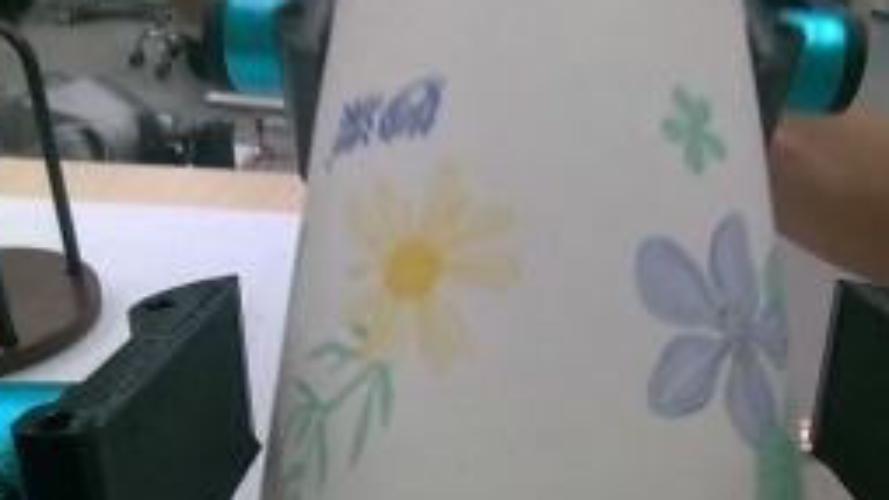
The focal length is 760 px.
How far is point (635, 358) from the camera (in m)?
0.082
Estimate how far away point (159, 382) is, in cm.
7.9
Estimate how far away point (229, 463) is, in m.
0.097
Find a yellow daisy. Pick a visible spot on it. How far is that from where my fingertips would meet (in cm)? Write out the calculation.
Where the fingertips would meet: pixel (530, 364), depth ≈ 11.4 cm
Yellow daisy: pixel (425, 256), depth ≈ 8.5 cm
Ahead = object depth - fingertip depth = 8.5 - 11.4 = -2.9 cm
Right of the fingertips ≈ -1.4 cm
Down from the fingertips ≈ -1.4 cm
Distance = sqrt(ahead^2 + right^2 + down^2) = sqrt((-2.9)^2 + (-1.4)^2 + (-1.4)^2) = 3.5 cm
